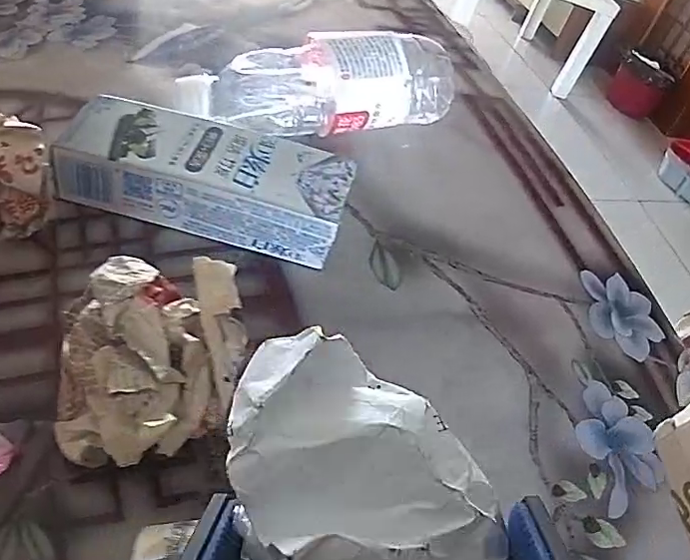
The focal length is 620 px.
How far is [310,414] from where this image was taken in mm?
110

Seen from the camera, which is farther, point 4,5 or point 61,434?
point 4,5

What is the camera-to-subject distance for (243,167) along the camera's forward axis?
29.3cm

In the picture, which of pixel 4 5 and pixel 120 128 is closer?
pixel 120 128

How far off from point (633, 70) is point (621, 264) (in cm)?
213.4

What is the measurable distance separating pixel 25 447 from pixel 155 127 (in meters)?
0.167

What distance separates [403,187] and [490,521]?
28.4 cm

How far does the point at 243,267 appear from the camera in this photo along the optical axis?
30.2cm

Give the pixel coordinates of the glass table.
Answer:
(477, 307)

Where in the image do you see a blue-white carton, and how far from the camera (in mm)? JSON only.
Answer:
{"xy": [198, 178], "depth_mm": 282}

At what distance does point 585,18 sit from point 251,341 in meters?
2.403

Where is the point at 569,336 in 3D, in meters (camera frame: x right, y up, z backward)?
(0.124, -0.030, -0.323)

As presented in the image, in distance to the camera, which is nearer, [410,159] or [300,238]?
[300,238]

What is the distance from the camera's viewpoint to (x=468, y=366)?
29.3 centimetres

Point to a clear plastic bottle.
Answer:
(338, 88)

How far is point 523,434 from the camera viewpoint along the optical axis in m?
0.275

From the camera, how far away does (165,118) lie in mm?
303

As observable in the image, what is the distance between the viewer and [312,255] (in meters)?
0.300

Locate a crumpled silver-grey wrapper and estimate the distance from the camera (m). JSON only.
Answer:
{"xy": [367, 507], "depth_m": 0.102}

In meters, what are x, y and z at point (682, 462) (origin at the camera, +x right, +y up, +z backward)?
(0.101, -0.052, -0.158)

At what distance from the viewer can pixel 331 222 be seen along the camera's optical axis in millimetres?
284
